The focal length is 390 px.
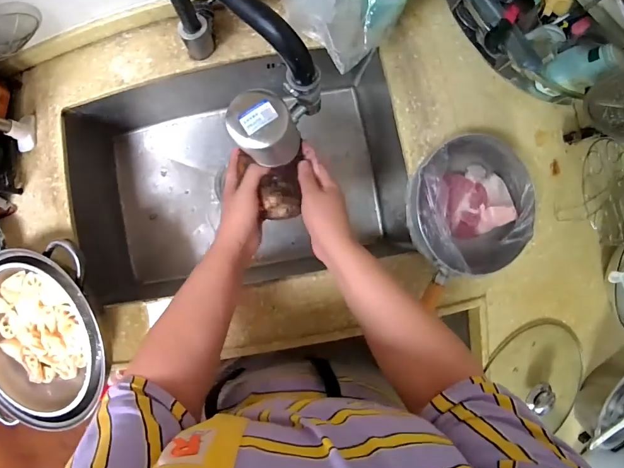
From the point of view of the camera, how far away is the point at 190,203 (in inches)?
31.75

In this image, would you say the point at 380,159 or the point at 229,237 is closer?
the point at 229,237

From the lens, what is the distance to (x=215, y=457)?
0.770ft

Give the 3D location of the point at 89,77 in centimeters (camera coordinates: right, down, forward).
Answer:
(-37.8, -27.4, 55.6)

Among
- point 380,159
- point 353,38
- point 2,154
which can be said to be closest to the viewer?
point 353,38

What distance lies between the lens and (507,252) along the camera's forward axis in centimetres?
56.8

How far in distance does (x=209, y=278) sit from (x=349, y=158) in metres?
0.501

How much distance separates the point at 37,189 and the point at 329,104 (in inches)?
23.97

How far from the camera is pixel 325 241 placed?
18.78 inches

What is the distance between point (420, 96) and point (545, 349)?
0.519 meters

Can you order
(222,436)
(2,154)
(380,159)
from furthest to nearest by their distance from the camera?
1. (380,159)
2. (2,154)
3. (222,436)

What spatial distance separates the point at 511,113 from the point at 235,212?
1.698ft

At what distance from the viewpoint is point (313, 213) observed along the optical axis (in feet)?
1.587

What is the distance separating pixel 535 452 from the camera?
233 mm

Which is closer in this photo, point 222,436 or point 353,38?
point 222,436

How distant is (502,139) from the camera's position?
0.615 metres

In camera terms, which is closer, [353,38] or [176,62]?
[353,38]

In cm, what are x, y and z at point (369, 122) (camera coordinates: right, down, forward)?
(12.3, -23.4, 79.9)

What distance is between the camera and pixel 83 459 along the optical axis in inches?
9.27

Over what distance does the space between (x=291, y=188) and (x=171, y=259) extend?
0.435 meters

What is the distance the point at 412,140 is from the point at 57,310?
0.629 metres

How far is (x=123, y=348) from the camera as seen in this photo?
56.2cm

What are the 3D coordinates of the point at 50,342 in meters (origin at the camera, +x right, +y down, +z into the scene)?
(-0.413, 0.177, 0.503)
